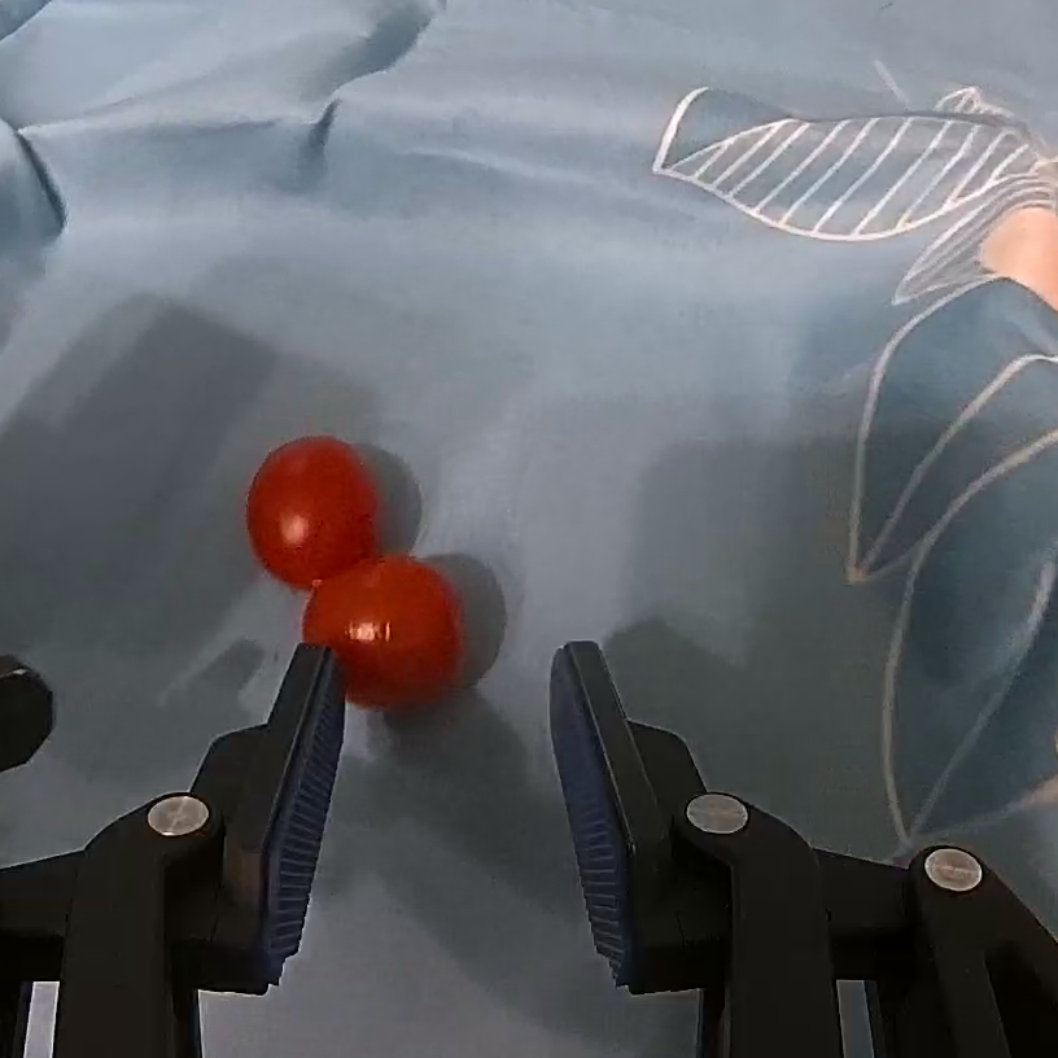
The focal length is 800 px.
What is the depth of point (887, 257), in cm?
15.9
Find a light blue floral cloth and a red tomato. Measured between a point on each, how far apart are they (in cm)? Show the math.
Light blue floral cloth: at (835, 287), depth ≈ 16.2 cm
Red tomato: at (310, 492), depth ≈ 14.3 cm
Gap across the image ≈ 12.0 cm
Depth gap = 16.2 − 14.3 = 1.9 cm
Distance = √(gap across the image² + depth gap²) = √(12.0² + 1.9²) = 12.1 cm
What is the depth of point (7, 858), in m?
0.13
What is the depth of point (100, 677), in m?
0.15
